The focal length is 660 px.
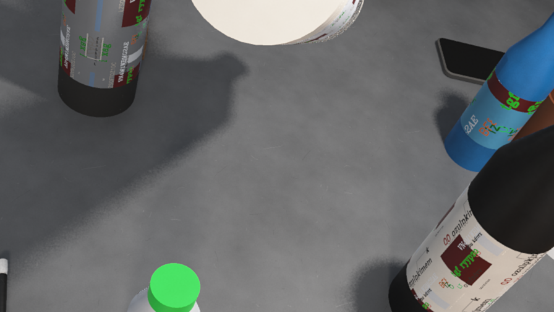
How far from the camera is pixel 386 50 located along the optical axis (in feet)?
2.816

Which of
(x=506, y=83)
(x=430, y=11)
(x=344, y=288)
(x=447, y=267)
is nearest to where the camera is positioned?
(x=447, y=267)

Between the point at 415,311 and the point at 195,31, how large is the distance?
1.337 feet

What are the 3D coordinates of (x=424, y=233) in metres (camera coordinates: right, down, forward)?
(0.149, 0.078, 0.670)

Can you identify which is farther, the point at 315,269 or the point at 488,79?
the point at 488,79

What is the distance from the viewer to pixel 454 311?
54.5 cm

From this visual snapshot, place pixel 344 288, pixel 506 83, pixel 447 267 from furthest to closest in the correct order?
1. pixel 506 83
2. pixel 344 288
3. pixel 447 267

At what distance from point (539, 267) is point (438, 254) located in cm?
21.3

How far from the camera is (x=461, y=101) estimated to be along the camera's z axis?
832mm

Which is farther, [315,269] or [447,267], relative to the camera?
[315,269]

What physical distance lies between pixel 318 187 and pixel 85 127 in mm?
236

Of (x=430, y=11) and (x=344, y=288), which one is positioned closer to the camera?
(x=344, y=288)

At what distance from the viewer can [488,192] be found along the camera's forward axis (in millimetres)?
474

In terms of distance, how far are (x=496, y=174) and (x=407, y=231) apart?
0.683 feet

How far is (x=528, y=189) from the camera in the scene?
0.450 metres

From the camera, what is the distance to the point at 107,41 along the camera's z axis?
578 mm

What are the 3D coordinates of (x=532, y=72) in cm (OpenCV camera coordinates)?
(25.1, -8.2, 65.0)

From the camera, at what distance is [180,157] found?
0.644 meters

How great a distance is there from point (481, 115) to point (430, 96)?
123 millimetres

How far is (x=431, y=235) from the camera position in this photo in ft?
1.808

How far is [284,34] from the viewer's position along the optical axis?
334 mm

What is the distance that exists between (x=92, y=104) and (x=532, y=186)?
0.401 meters

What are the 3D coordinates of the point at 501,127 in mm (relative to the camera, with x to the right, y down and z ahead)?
(237, -30, 699)
